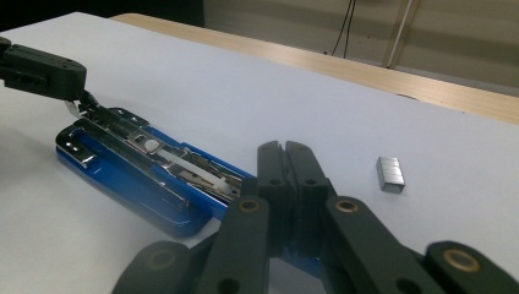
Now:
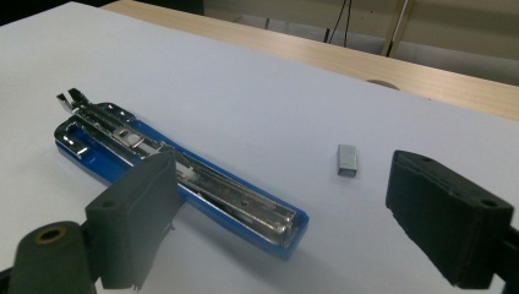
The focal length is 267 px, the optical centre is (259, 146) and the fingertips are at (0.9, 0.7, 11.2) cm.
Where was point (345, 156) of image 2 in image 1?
[388, 169]
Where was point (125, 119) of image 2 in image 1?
[138, 125]
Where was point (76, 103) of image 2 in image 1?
[84, 106]
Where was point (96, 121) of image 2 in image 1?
[106, 126]
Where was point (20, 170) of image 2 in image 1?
[11, 180]
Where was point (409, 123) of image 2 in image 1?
[447, 136]
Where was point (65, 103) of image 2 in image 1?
[72, 105]
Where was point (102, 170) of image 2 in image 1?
[110, 182]
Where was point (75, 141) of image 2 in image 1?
[80, 147]
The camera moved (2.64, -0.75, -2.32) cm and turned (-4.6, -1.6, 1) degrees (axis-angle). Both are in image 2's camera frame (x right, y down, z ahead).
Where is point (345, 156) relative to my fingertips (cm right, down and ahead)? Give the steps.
Same point in image 1: (388, 169)
Lens distortion: small
Without the rotation = (388, 169) rotated by (4.6, 1.6, -1) degrees = (397, 145)
Parallax in x = 397 − 345 = 52 px
Pixels from centre = 397 − 259 = 138 px
Depth = (focal length × move right − pixels from centre × move ahead) ÷ parallax = (267 × 2.64 − 138 × (-2.32)) ÷ 52 = (704.88 − (-320.16)) ÷ 52 = 1025.04 ÷ 52 = 19.7 cm
Right of the camera = (x − centre x) × depth ÷ focal length = (345 − 259) × 19.7 ÷ 267 = 6.3 cm
Down from the camera = (y − centre y) × depth ÷ focal length = (156 − 146) × 19.7 ÷ 267 = 0.7 cm
Offset = (right, down, depth) − fingertips = (6.3, 0.7, 19.7) − (0.9, 0.7, 11.2) = (5.4, 0.0, 8.5) cm
Is that point where the fingertips would close? no
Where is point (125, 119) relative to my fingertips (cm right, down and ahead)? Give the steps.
Same point in image 1: (138, 125)
Lens distortion: small
Without the rotation = (138, 125) rotated by (4.6, 1.6, -1) degrees = (145, 106)
Parallax in x = 145 − 125 = 20 px
Pixels from centre = 145 − 259 = -114 px
Depth = (focal length × move right − pixels from centre × move ahead) ÷ parallax = (267 × 2.64 − (-114) × (-2.32)) ÷ 20 = (704.88 − 264.48) ÷ 20 = 440.4 ÷ 20 = 22.0 cm
Right of the camera = (x − centre x) × depth ÷ focal length = (125 − 259) × 22.0 ÷ 267 = -11.0 cm
Down from the camera = (y − centre y) × depth ÷ focal length = (119 − 146) × 22.0 ÷ 267 = -2.2 cm
Offset = (right, down, depth) − fingertips = (-11.0, -2.2, 22.0) − (0.9, 0.7, 11.2) = (-11.9, -2.9, 10.8) cm
Is that point where the fingertips would close? no
